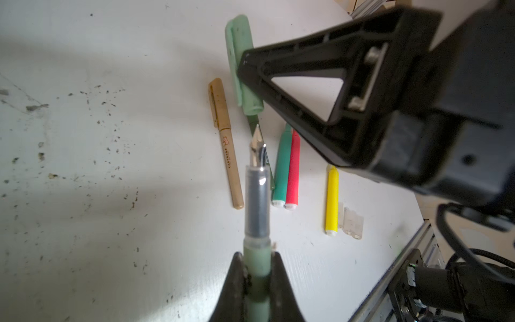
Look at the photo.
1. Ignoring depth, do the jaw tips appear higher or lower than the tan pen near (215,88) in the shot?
lower
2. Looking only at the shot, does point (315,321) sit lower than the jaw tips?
yes
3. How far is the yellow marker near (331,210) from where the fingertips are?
approximately 20.1 cm
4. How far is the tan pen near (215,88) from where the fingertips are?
approximately 16.6 cm
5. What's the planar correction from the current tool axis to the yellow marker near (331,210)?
10.9 cm right, 9.2 cm down
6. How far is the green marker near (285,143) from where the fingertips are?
approximately 16.9 cm
